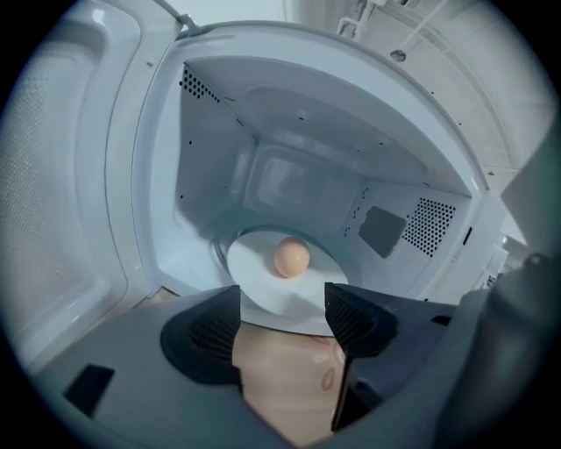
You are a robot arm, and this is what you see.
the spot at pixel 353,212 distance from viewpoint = 30.5 centimeters
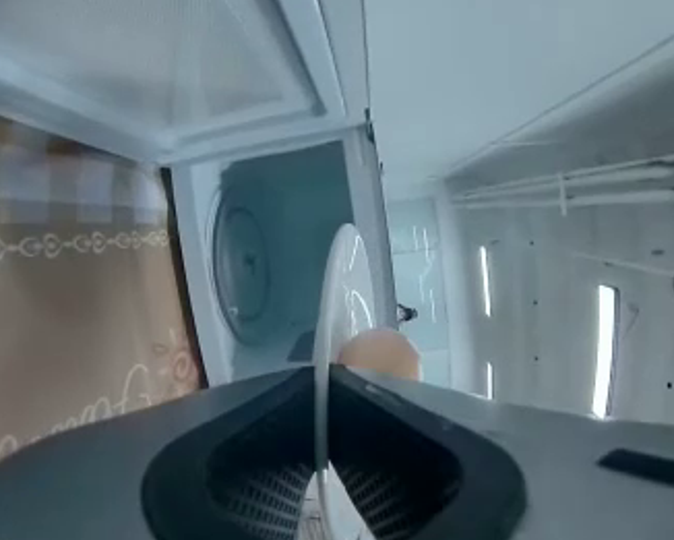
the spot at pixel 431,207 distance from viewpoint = 566.4 centimeters
